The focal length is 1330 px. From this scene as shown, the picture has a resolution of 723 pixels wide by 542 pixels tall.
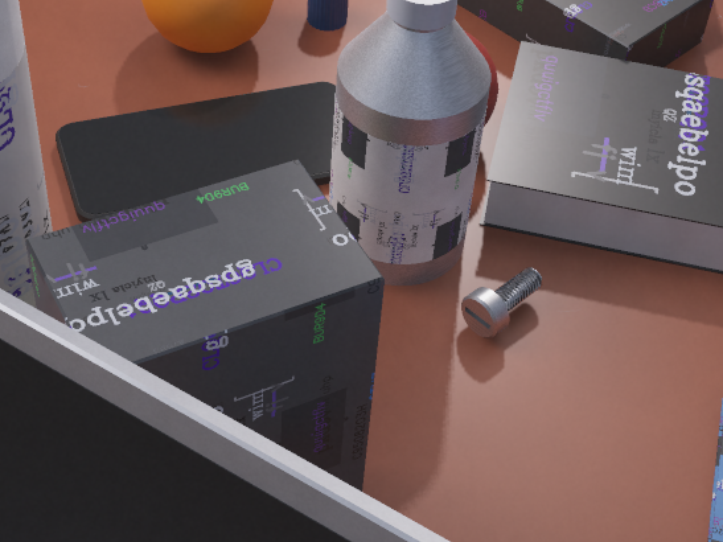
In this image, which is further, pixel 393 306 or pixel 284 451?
pixel 393 306

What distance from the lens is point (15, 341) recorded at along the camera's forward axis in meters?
0.352

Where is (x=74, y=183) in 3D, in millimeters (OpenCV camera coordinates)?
(-144, -44, 669)

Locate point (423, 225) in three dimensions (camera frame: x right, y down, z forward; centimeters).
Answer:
(2.9, -2.1, 61.7)

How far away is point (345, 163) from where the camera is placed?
608 millimetres

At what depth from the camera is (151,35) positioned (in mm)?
772

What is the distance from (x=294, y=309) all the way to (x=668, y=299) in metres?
0.299

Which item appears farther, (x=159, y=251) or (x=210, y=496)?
(x=159, y=251)

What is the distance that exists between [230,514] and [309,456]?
0.132 metres

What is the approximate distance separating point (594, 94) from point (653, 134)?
0.041m

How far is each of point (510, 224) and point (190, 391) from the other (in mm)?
303

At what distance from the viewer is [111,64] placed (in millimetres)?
750

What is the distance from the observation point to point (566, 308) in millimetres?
641

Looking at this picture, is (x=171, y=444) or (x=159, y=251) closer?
(x=171, y=444)

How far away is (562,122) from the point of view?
69.0cm

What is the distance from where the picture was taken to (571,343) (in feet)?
2.052

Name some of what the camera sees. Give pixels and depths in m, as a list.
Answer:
- bolt [497, 304]: 0.610 m
- cap [328, 1]: 0.771 m
- bottle [410, 130]: 0.574 m
- phone [194, 146]: 0.694 m

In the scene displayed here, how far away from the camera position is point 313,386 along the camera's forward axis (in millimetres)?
435
